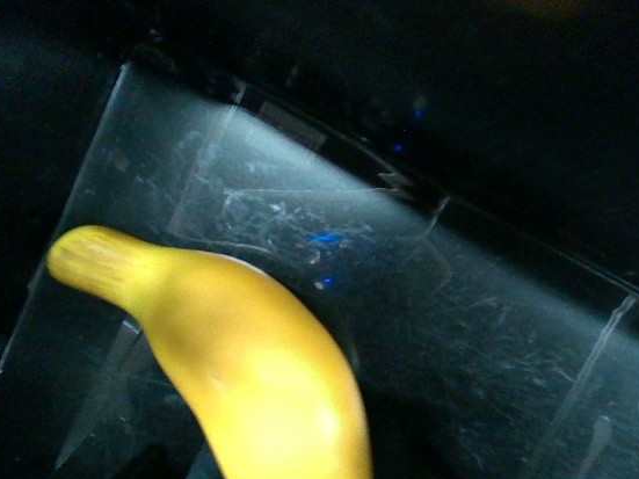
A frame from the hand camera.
Prompt: How big is the gap between the gripper tips and the banana, in millimeters? Number only.
Response: 69

